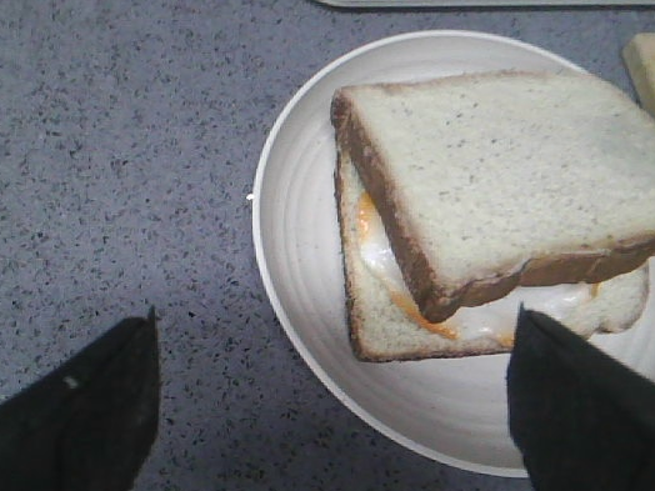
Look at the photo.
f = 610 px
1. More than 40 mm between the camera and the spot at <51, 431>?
yes
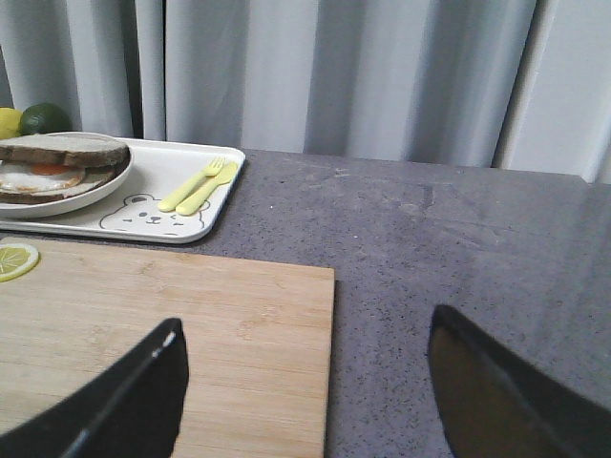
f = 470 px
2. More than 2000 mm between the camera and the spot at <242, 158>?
no
